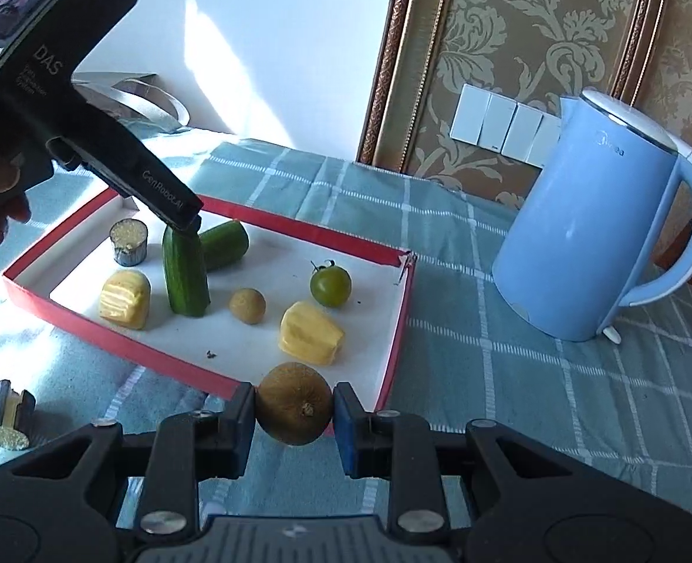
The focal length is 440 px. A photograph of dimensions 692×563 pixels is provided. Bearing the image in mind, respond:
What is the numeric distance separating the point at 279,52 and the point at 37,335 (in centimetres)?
60.3

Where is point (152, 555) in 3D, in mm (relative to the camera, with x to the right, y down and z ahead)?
(-24, 36, 45)

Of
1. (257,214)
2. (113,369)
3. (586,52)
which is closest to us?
(113,369)

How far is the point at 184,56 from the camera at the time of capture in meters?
0.697

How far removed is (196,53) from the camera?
0.693m

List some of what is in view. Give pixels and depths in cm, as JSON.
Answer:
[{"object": "red tray", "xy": [202, 376], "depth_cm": 27.0}, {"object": "brown round fruit", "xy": [293, 402], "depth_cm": 13.0}]

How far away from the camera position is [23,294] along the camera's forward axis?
0.272m

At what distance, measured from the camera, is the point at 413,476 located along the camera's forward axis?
0.232 ft

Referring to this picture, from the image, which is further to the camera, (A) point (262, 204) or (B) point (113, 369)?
(A) point (262, 204)

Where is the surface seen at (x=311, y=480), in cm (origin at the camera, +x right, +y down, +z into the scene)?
(-2.0, 12.6, 25.9)

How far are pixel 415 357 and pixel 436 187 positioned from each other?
1.061 feet

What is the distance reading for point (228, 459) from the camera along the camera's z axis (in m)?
0.089

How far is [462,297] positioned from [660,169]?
236 millimetres

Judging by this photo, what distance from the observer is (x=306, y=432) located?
0.129 m

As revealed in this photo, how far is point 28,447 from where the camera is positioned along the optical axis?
21.7 centimetres

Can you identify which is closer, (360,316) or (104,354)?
(104,354)

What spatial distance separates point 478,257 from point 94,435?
472 millimetres

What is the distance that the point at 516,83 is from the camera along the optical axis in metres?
0.578
